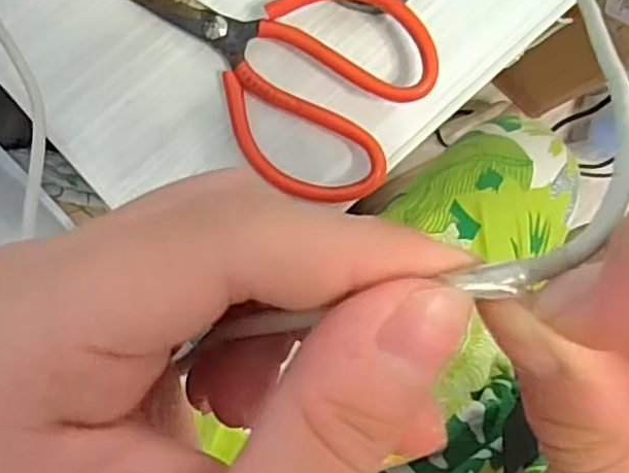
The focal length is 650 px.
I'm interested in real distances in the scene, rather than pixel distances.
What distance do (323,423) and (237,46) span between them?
25.7 cm

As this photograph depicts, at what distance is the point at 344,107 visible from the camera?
0.330 m

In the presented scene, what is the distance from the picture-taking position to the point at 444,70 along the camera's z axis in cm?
33.8

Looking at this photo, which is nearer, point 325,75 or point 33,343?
point 33,343

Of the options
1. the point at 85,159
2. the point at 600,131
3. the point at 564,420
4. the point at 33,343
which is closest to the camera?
the point at 33,343

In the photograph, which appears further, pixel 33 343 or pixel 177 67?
pixel 177 67

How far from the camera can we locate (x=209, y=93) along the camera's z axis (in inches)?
12.84

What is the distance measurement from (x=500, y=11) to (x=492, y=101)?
0.665m

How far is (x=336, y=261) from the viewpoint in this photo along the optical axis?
0.101m

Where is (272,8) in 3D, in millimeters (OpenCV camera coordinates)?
(-21, -112, 312)

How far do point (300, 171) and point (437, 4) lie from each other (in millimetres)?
115

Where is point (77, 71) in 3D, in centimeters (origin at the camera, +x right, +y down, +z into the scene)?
(-12.0, -8.4, 32.1)

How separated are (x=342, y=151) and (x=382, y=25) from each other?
0.234ft

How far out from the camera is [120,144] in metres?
0.322

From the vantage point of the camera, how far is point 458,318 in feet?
0.347

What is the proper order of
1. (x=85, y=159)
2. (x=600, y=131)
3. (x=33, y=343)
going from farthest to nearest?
(x=600, y=131) > (x=85, y=159) > (x=33, y=343)

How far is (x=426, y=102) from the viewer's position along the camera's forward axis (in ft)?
1.095

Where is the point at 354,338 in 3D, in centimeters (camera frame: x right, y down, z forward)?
(0.6, 1.5, 9.9)

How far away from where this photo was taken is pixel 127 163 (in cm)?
32.0

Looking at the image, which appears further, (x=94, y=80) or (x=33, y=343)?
(x=94, y=80)

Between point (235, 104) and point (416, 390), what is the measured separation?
0.793 feet

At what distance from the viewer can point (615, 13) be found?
0.677 metres
